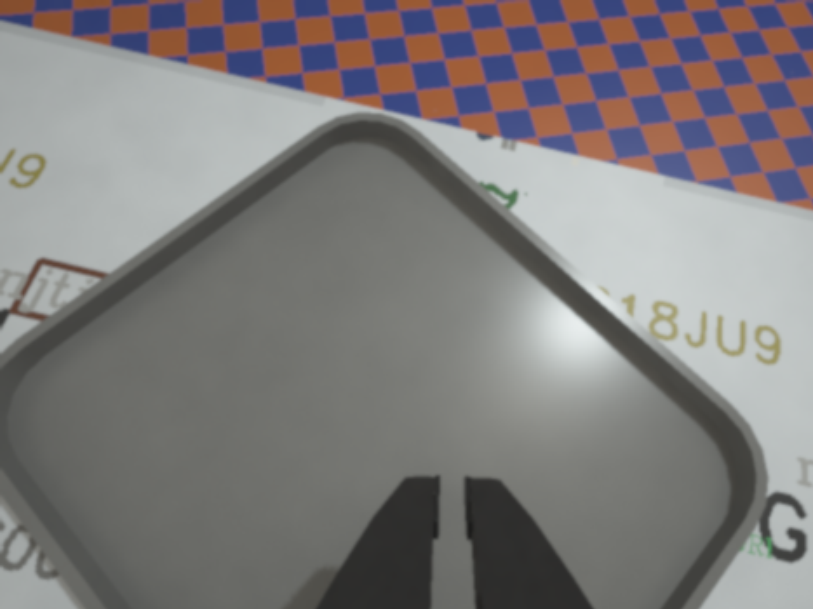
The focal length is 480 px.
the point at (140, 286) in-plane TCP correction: Left by 12 cm; up by 3 cm.
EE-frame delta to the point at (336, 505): Left by 4 cm; down by 4 cm; forward by 5 cm.
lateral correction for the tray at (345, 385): Left.
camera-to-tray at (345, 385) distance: 18 cm.
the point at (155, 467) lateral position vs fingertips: Left by 10 cm.
